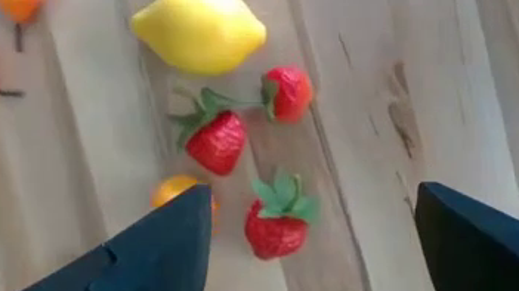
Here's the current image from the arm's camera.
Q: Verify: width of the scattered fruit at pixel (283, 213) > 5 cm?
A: No
